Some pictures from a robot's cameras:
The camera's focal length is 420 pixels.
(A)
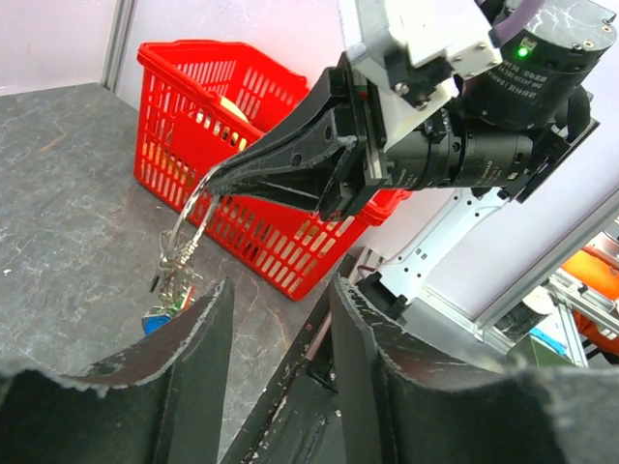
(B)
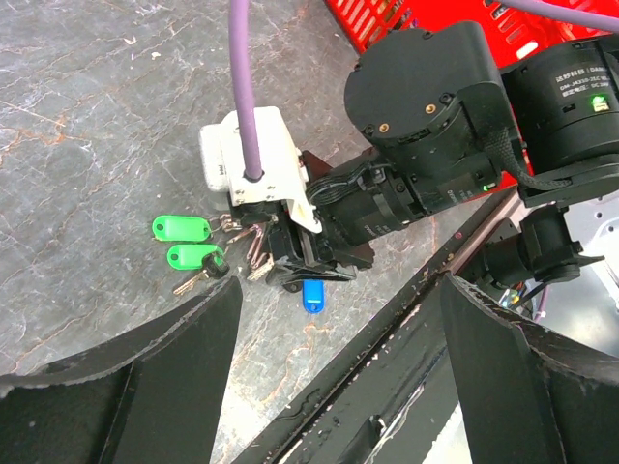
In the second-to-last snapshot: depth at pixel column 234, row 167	285 mm
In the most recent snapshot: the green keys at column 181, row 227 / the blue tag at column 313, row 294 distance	140 mm
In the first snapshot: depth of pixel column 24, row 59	763 mm
